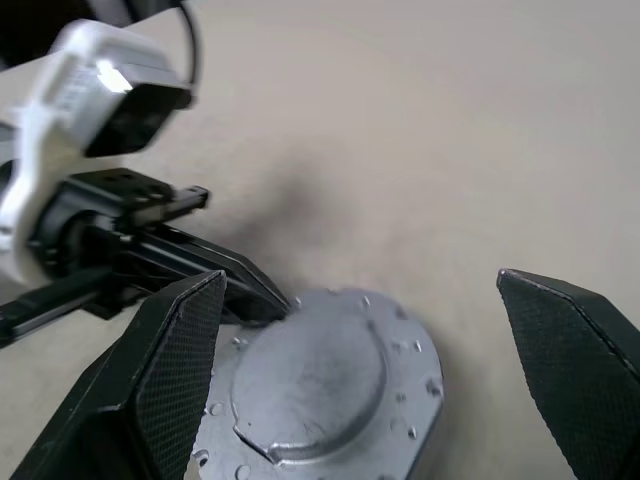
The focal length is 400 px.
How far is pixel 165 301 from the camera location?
7.5 cm

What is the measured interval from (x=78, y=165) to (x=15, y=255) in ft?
0.141

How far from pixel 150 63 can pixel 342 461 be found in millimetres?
154

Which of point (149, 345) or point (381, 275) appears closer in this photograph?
point (149, 345)

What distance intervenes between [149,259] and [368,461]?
0.357ft

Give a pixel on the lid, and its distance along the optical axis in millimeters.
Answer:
(320, 379), 138 millimeters

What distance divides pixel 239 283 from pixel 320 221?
102 millimetres

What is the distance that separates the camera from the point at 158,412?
0.204ft

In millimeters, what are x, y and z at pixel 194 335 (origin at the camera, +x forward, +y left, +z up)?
(80, 25, -19)

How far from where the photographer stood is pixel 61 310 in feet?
0.453

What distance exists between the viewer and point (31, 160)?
0.481ft

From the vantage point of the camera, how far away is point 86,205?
0.151 meters

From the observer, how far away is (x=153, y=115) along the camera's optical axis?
0.156 m

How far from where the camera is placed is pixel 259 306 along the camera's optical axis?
0.159 metres

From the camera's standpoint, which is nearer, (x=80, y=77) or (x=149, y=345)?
(x=149, y=345)

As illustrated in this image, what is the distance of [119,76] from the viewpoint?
136mm

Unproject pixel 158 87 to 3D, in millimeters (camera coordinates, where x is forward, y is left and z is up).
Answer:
(146, 58, 57)
